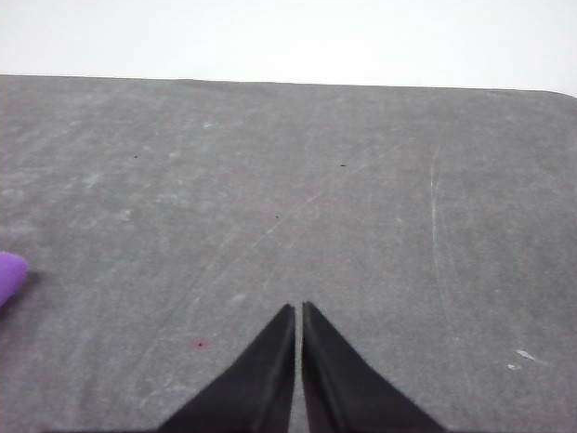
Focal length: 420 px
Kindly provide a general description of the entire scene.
The image shows a mostly bare, worn grey surface with a plain white area beyond its far edge. A purple object is partly visible at the left edge, and two dark gripper fingers extend into view from the bottom.

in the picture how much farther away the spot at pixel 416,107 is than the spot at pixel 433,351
From the viewpoint, the spot at pixel 416,107 is farther than the spot at pixel 433,351 by approximately 13.8 inches.

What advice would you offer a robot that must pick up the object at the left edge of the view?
The camera should first be moved to the left to bring the whole object into view before a grasp is chosen.

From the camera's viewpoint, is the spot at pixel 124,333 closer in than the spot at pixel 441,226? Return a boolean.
True

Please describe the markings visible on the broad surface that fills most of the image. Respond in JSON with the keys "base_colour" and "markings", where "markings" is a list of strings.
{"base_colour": "grey", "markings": ["faint pale streaks", "light smudges", "small dark specks", "a small reddish spot"]}

